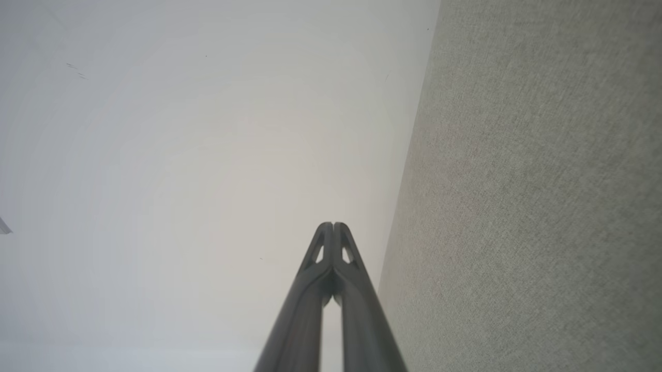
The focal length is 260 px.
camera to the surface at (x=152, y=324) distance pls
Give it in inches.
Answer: 28.1in from the camera.
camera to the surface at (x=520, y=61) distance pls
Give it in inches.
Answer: 6.3in from the camera.
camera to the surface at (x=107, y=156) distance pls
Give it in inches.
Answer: 19.6in from the camera.
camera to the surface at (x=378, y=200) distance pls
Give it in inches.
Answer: 23.7in from the camera.
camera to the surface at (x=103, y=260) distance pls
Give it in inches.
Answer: 23.8in from the camera.
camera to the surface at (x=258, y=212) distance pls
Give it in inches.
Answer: 23.2in from the camera.
